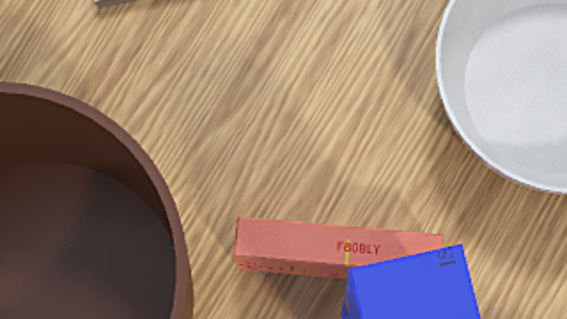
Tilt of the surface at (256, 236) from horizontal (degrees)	0°
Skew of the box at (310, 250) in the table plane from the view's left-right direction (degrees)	6°
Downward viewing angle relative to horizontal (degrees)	75°
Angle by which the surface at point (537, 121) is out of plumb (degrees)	90°
